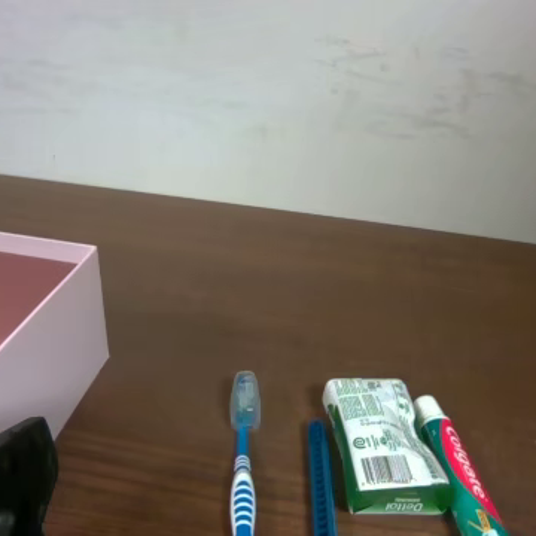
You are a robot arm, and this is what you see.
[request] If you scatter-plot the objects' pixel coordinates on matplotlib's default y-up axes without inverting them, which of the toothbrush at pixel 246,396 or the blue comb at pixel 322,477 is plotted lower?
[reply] The toothbrush.
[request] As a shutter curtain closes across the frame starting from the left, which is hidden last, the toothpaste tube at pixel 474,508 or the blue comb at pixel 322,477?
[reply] The toothpaste tube.
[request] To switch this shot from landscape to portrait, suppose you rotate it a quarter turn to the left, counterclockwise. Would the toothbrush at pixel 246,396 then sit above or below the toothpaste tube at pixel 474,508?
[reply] Below.
